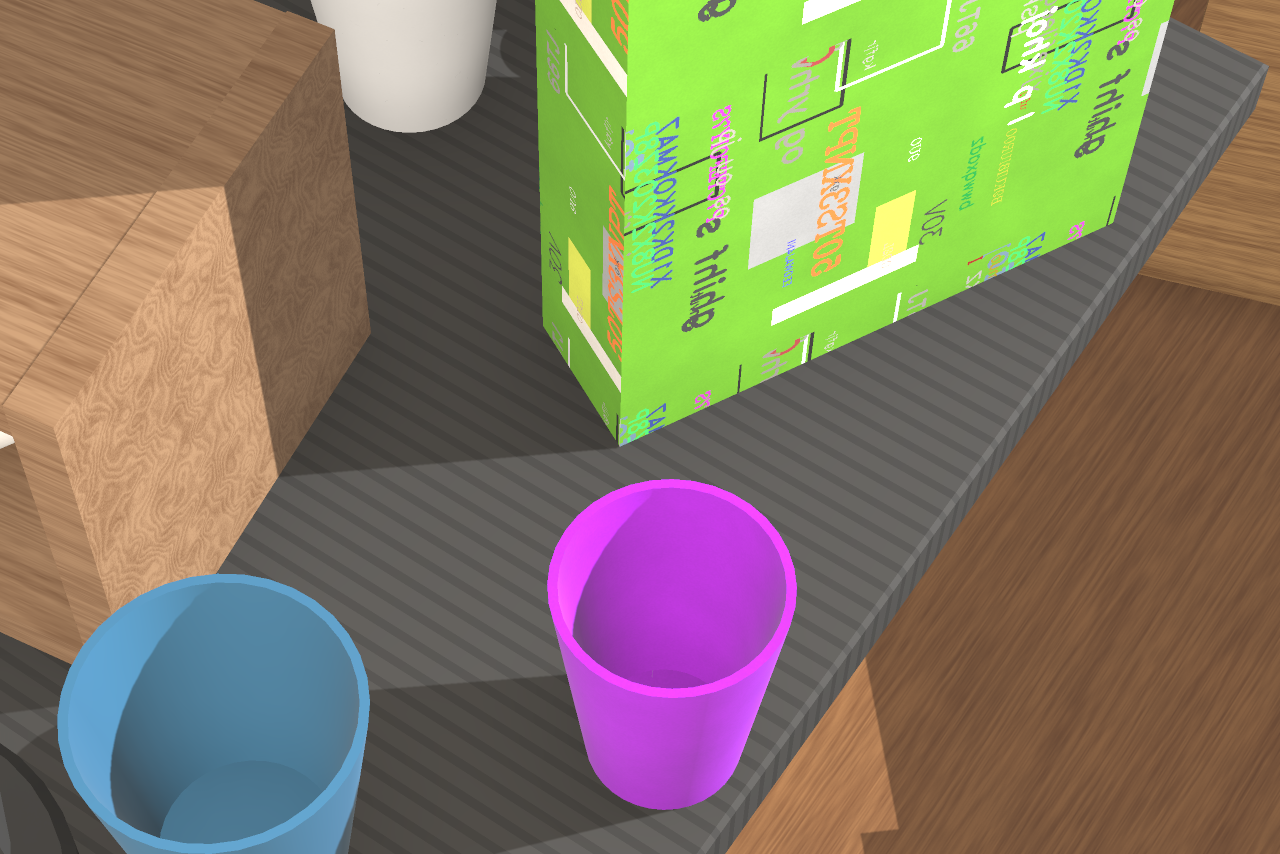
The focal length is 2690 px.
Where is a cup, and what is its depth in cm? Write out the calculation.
Location: (670, 625)
Edge pixels: (566, 669), (793, 611)
Size in the image = √((793 - 566)² + (669 - 611)²) = 234 px
Physical size ≈ 6.9 cm
Depth = focal length × physical size / size in the image = 2690 × 6.9 / 234 = 79.3 cm
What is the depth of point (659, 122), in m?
0.798
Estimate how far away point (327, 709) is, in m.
0.826
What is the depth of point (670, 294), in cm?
87.8
